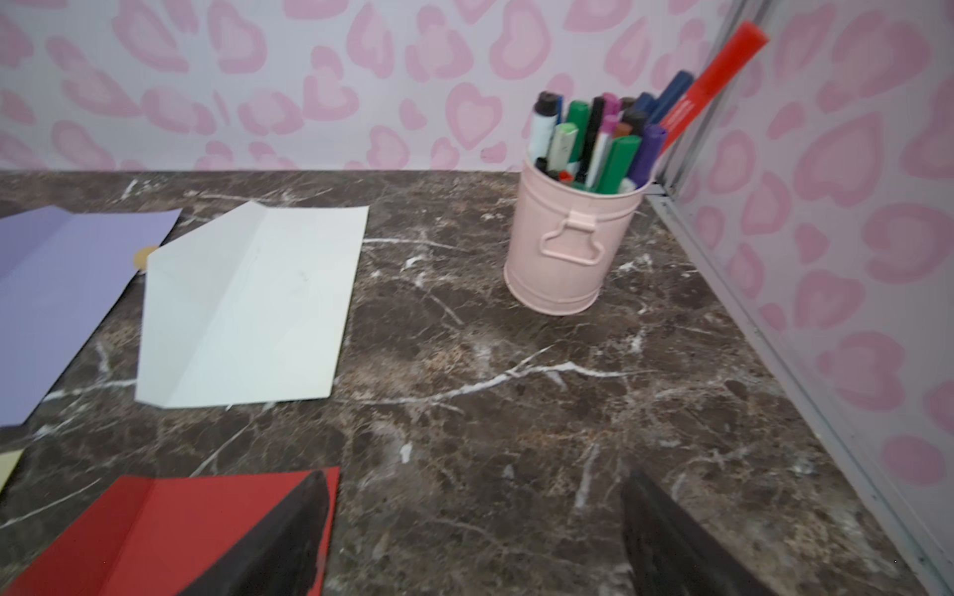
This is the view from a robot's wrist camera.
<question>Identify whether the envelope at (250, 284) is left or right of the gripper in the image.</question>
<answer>For the envelope at (250, 284), it's left.</answer>
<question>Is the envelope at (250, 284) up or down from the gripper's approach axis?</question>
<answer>Shift down.</answer>
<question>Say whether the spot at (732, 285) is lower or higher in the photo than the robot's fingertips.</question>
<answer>The spot at (732, 285) is higher in the photo.</answer>
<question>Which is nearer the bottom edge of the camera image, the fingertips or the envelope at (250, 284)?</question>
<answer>The fingertips are nearer the bottom of the camera image than the envelope at (250, 284).</answer>
